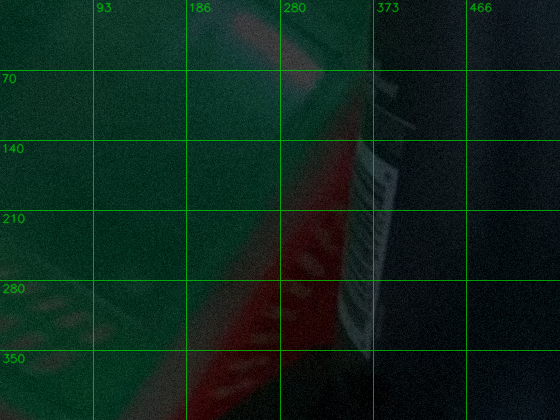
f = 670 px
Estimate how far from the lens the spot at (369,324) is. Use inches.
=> 2.9
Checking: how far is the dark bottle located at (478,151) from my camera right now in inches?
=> 2.4
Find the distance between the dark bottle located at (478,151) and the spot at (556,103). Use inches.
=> 0.3
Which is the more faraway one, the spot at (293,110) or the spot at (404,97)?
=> spot at (293,110)
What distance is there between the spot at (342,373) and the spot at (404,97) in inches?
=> 1.4
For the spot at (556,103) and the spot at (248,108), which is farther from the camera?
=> spot at (248,108)
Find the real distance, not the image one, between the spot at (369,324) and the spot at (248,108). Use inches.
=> 5.3
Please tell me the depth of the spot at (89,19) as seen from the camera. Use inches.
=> 8.1
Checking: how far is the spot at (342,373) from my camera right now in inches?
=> 3.2
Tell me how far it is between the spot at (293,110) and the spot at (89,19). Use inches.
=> 2.4
